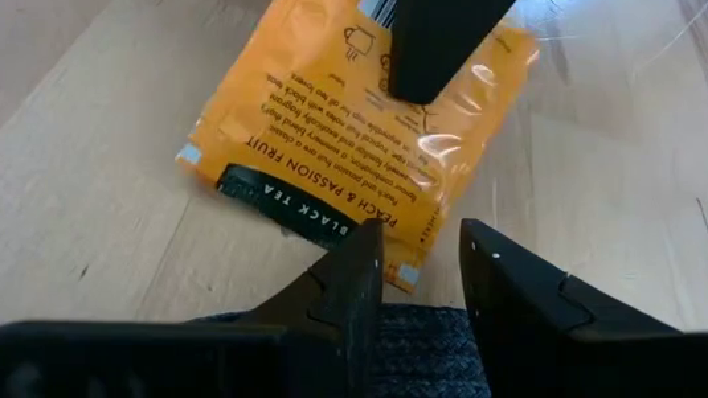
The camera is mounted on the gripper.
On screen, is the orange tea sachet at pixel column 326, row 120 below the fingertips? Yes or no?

No.

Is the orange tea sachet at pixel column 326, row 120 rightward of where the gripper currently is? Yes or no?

No.

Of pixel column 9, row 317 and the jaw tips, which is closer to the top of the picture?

The jaw tips.

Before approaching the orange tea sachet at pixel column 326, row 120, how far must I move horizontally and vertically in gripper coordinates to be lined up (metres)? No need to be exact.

Left: 0.02m and up: 0.03m.

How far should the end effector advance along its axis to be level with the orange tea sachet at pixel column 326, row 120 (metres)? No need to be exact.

0.01m.

